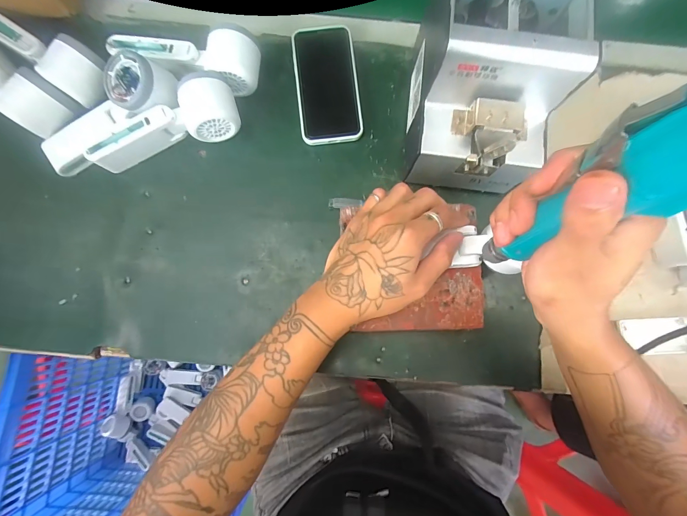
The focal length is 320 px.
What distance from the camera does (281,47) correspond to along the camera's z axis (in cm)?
41.7

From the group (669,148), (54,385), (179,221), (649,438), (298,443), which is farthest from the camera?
(54,385)

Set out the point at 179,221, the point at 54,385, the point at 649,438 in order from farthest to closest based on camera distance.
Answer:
the point at 54,385 → the point at 179,221 → the point at 649,438

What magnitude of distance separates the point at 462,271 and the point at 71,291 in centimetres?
42.5

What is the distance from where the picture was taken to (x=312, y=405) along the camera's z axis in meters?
0.504

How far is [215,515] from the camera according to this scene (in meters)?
0.262

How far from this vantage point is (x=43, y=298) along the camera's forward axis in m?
0.356

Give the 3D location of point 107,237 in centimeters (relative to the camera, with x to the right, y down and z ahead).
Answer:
(-27.2, -2.4, 37.5)

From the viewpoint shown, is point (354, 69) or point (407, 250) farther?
point (354, 69)

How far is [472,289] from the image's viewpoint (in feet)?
1.099

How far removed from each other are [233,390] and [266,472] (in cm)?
27.1

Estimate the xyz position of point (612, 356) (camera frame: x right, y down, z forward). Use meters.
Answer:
(0.195, 0.071, 0.235)

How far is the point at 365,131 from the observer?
40.0cm

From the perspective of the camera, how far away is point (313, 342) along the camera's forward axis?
0.274 m

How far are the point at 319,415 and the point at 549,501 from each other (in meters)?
0.759

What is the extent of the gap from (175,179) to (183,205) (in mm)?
34

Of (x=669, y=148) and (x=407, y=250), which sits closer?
(x=669, y=148)

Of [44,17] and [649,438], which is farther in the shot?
[44,17]

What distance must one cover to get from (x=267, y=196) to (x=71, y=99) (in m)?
0.237

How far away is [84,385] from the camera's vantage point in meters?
0.847

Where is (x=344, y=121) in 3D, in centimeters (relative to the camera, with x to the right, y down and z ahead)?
(0.1, -16.4, 39.2)

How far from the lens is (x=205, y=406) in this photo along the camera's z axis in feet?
0.921

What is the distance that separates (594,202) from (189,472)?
1.073 feet
